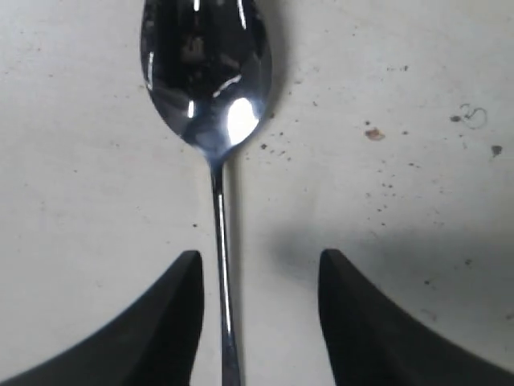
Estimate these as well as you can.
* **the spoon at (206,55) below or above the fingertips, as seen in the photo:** above
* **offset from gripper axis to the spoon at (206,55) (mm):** left by 16, then up by 64
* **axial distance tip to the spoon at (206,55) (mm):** 18
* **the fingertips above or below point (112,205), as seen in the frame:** below
